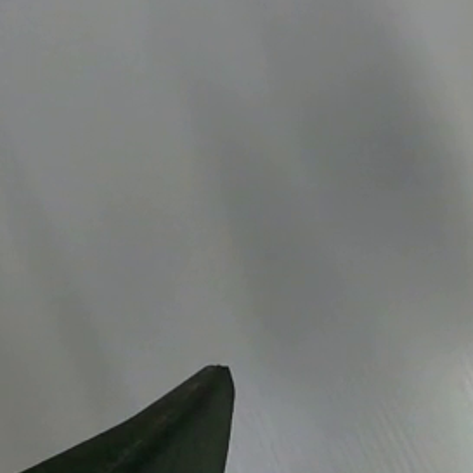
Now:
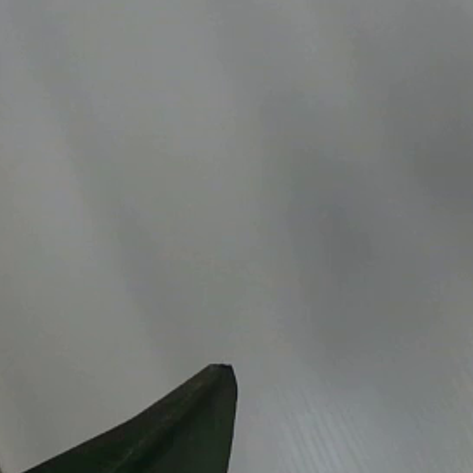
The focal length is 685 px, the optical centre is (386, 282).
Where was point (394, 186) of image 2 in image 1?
[372, 182]
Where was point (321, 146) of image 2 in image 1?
[304, 142]
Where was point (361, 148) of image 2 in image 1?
[342, 145]
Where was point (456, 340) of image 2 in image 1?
[426, 327]
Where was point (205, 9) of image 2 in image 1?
[194, 5]
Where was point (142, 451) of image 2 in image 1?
on the gripper
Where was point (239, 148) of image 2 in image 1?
[225, 140]
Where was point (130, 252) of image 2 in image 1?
[111, 236]
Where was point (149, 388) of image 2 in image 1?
[126, 370]
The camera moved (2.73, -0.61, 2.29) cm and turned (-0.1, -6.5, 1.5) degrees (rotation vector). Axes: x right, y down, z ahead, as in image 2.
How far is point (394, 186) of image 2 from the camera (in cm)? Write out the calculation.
In image 1: (372, 182)
Lens distortion: small
Corrected for the turn = (372, 182) rotated by (0.1, 6.5, -1.5) degrees = (447, 180)
Shift in x = 447 - 394 = 53 px
Pixels from centre = 447 - 386 = 61 px
Depth = (focal length · move right - pixels from centre · move ahead) / shift = (685 · 2.73 - 61 · 2.29) / 53 = (1870.05 - 139.69) / 53 = 1730.36 / 53 = 32.6 cm
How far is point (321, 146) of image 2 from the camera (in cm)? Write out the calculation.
In image 1: (304, 142)
Lens distortion: small
Corrected for the turn = (304, 142) rotated by (0.1, 6.5, -1.5) degrees = (378, 143)
Shift in x = 378 - 321 = 57 px
Pixels from centre = 378 - 386 = -8 px
Depth = (focal length · move right - pixels from centre · move ahead) / shift = (685 · 2.73 - (-8) · 2.29) / 57 = (1870.05 - (-18.32)) / 57 = 1888.37 / 57 = 33.1 cm
